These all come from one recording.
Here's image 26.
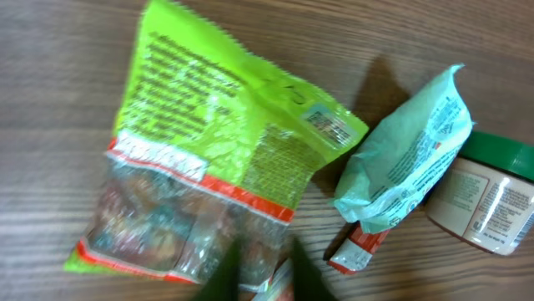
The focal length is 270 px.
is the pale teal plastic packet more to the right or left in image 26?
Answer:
right
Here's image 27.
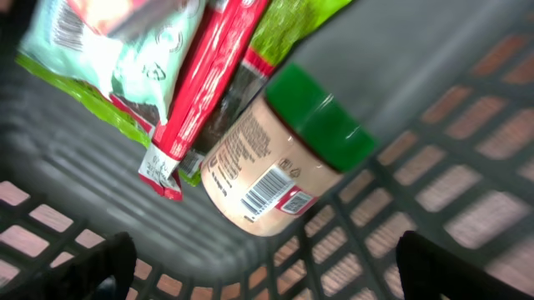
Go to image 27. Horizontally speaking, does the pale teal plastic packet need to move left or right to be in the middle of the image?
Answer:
right
